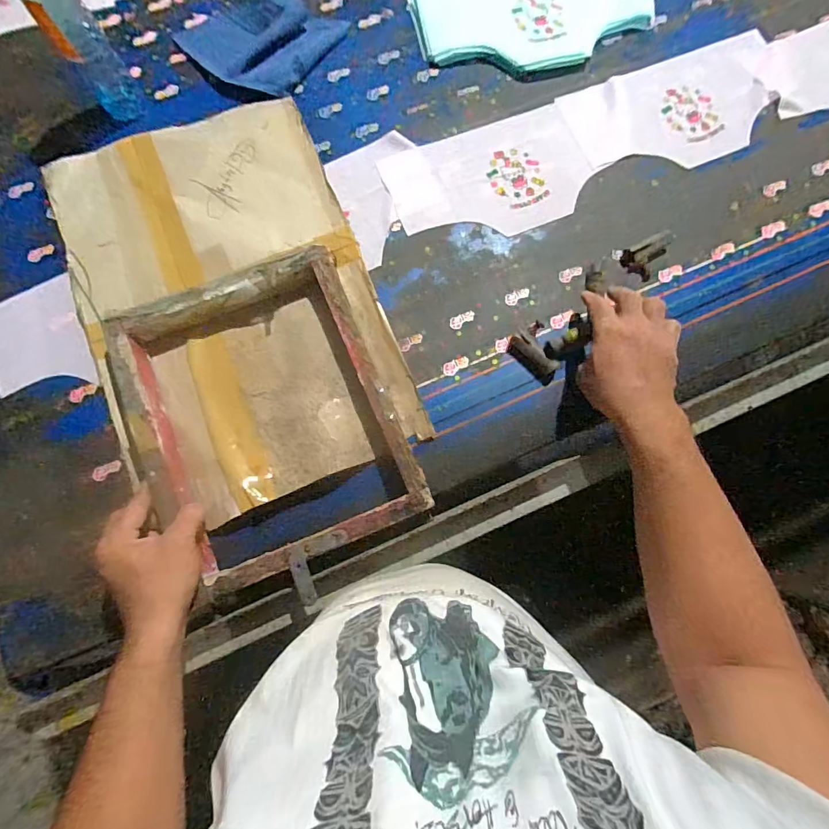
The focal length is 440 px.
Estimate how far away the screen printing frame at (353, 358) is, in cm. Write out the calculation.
Edge pixels: (200, 286), (312, 558)
Physical span ≈ 33.2 cm
Span in the image = √((312 - 200)² + (558 - 286)²) = 294 px
Distance = focal length · physical span / span in the image = 440 · 33.2 / 294 = 49.7 cm
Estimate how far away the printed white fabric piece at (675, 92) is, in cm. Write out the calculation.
Edge pixels: (565, 122), (767, 55)
Physical span ≈ 29.1 cm
Span in the image = √((767 - 565)² + (122 - 55)²) = 213 px
Distance = focal length · physical span / span in the image = 440 · 29.1 / 213 = 60.1 cm
